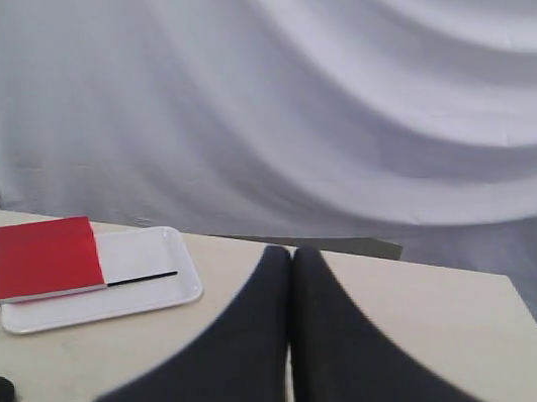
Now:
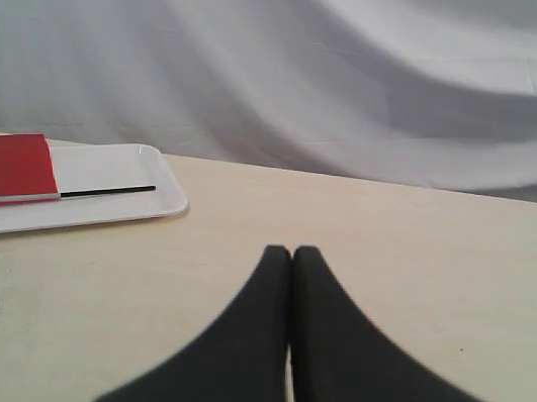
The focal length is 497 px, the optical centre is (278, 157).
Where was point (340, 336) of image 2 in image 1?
on the gripper
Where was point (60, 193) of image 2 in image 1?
[106, 284]
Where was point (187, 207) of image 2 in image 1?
[202, 292]
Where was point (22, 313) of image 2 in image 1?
[89, 397]
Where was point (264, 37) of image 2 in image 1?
[269, 96]
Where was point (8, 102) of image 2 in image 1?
[45, 148]
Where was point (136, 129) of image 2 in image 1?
[156, 171]
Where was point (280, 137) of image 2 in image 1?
[283, 181]
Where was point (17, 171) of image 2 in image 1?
[72, 262]
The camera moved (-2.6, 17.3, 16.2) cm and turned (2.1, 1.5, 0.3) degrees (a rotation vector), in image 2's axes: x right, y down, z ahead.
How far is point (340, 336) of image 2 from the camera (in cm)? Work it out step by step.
Match in image 1: it moves with the camera, so can't triangulate
Estimated depth ≈ 7.7 cm
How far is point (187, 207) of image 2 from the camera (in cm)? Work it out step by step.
Match in image 1: (202, 292)
Lens distortion: small
Corrected for the turn = (202, 292) rotated by (-2.1, -1.5, -0.3) degrees = (188, 313)
Parallax in y = 313 − 207 = 106 px
Pixels from centre = 313 − 157 = 156 px
Depth = (focal length × move down − pixels from centre × move ahead) / parallax = (497 × 17.3 − 156 × 16.2) / 106 = (8598.1 − 2527.2) / 106 = 6070.9 / 106 = 57.3 cm
